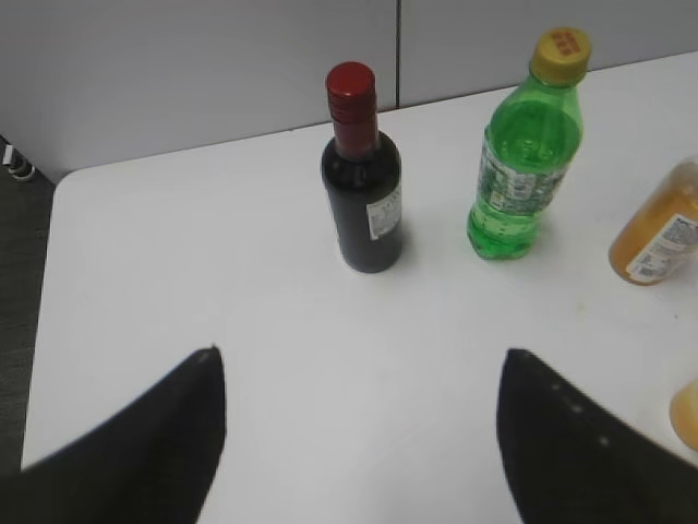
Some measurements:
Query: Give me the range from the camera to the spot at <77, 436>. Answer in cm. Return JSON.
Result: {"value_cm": 47.8}
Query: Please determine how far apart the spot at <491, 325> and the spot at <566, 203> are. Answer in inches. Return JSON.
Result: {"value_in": 5.8}
